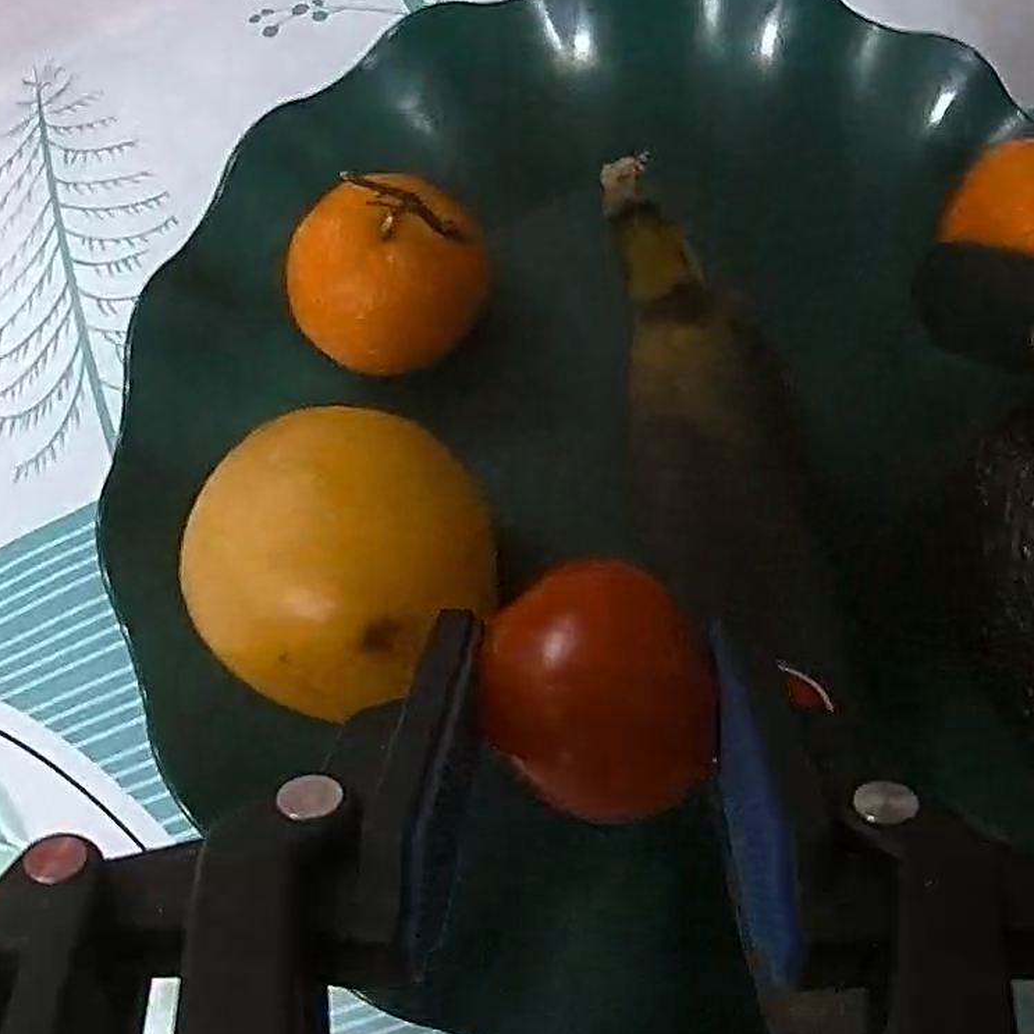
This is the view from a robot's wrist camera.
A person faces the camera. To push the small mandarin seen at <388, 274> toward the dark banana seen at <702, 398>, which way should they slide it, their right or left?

Left

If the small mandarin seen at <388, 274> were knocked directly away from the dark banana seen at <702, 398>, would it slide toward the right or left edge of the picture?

Left

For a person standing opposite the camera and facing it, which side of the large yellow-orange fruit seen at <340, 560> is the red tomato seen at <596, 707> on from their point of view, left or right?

Left

